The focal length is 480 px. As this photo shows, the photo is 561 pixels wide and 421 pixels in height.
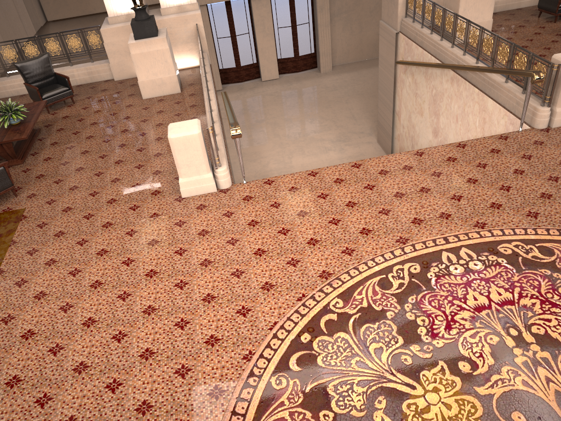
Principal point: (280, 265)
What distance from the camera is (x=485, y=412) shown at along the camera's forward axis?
11.1 feet

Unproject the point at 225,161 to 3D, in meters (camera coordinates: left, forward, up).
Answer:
(0.69, 6.09, 1.32)

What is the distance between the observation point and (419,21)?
9.34m

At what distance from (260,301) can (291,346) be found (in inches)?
24.6

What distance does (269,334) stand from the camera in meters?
4.16

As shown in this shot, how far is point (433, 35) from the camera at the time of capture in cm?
885

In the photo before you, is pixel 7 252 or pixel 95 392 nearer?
pixel 95 392

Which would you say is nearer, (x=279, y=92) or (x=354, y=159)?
(x=354, y=159)

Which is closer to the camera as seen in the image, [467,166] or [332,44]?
[467,166]

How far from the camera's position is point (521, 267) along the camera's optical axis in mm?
4432

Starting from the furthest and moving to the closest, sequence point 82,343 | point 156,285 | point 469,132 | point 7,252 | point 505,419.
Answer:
point 469,132
point 7,252
point 156,285
point 82,343
point 505,419

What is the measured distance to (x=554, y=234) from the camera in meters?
4.72

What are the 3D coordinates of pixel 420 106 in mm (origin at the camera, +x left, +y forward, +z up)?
(-2826, 9746, 3226)

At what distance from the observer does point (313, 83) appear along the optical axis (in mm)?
16523

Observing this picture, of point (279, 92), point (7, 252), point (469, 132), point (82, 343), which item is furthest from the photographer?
point (279, 92)

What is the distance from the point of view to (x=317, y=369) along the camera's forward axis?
12.6ft

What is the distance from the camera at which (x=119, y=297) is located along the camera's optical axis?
4744 millimetres

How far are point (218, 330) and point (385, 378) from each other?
1.50 m

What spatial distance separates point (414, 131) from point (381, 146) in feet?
7.21

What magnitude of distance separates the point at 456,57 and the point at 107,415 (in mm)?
7618

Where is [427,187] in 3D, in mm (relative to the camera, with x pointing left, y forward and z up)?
(-1694, 5581, 904)

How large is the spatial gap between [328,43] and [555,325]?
15.0 m

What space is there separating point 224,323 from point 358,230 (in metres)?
1.79
